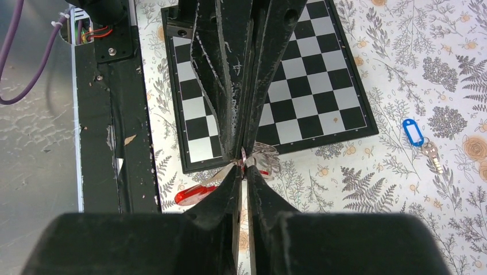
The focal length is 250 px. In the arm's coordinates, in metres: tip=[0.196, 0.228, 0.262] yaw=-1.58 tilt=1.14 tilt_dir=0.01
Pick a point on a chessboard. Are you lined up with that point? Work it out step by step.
Chessboard: at (317, 113)
Where the gripper would land, going straight down: (252, 193)
Offset right in the image ≈ 0.107 m
Offset up in the image ≈ 0.127 m
Image right, in the arm's axes = (cos(yaw), sin(yaw)) = (cos(-1.58), sin(-1.58)) = (-0.009, -1.000)
Image up, in the arm's axes = (-sin(yaw), cos(yaw)) = (1.000, -0.009)
Move = offset right × image right + offset up × image up = 0.107 × (-0.009, -1.000) + 0.127 × (1.000, -0.009) = (0.126, -0.108) m
New position = tip + move = (0.196, 0.228) + (0.126, -0.108) = (0.322, 0.120) m
Distance to move = √(0.126² + (-0.108)²) = 0.166 m
Lined up (within 0.02 m)? 0.166 ≥ 0.02, so no
